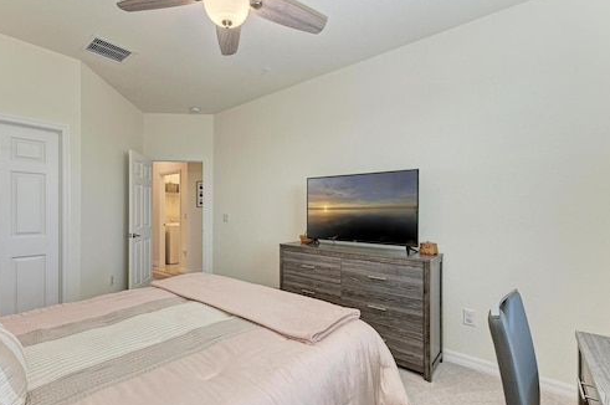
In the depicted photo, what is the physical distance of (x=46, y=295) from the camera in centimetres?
290

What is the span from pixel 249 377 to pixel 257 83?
3.31 metres

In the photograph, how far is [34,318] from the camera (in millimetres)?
1452

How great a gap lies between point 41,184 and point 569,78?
14.2 feet

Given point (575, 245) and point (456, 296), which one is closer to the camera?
point (575, 245)

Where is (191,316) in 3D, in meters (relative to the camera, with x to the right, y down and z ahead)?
(-0.57, 0.57, 1.56)

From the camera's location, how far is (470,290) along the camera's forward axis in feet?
8.64

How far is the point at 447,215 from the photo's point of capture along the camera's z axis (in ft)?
9.03

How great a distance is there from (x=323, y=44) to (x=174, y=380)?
2.75 meters

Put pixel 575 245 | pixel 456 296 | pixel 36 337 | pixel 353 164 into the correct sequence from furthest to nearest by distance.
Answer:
pixel 353 164 > pixel 456 296 > pixel 575 245 > pixel 36 337

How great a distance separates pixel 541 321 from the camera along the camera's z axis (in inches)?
92.7

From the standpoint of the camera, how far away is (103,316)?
59.7 inches

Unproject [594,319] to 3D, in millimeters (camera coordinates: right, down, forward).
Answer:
(1816, 748, 2194)

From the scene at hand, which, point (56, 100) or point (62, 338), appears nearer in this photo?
point (62, 338)

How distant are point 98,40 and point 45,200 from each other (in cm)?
156

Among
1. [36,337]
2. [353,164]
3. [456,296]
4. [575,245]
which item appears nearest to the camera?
[36,337]

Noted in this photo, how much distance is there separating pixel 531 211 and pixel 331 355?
6.36 feet

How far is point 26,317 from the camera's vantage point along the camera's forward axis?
57.7 inches

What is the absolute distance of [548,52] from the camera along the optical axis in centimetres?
237

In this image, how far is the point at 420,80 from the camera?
9.49ft

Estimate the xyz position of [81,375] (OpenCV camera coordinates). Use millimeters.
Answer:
(-744, 575, 1009)

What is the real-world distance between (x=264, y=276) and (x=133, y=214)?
1820mm

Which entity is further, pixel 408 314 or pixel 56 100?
pixel 56 100
